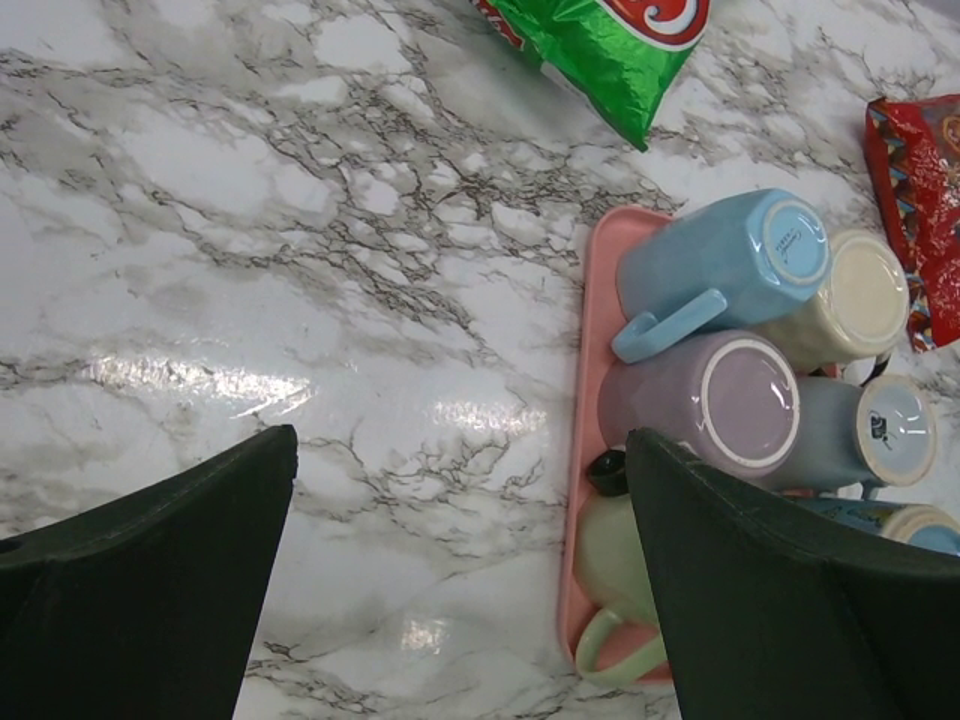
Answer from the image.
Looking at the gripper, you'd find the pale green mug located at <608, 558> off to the right in this shot.
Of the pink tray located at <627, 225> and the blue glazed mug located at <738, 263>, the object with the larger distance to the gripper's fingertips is the pink tray.
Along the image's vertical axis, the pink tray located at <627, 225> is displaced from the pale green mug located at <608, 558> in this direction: up.
